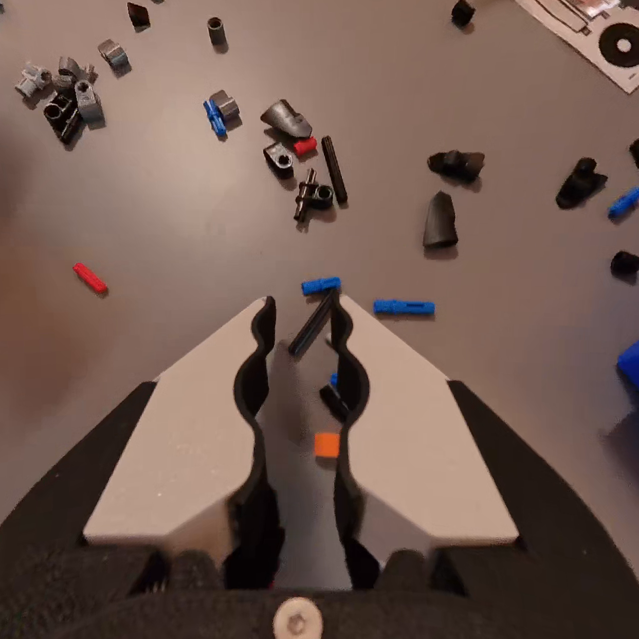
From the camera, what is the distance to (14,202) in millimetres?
177

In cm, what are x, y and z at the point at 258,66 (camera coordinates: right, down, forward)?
(-3.0, -11.8, 20.0)

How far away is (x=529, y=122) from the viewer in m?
0.20

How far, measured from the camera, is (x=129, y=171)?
0.601 feet

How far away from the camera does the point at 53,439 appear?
15.3 cm

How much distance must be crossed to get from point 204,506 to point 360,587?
109mm

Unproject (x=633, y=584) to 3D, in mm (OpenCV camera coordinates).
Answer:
(43, 37, 58)

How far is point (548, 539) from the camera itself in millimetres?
63

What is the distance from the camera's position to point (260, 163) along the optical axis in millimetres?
187

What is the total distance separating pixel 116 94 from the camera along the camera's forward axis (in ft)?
0.63

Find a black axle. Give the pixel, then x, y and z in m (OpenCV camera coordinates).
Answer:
(312,323), at (-0.004, 0.002, 0.165)

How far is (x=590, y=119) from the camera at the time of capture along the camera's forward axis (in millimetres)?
199

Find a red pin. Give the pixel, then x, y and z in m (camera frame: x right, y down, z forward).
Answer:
(89,277), at (-0.094, -0.016, 0.165)

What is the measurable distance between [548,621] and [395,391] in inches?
1.82

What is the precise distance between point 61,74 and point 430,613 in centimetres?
24.0
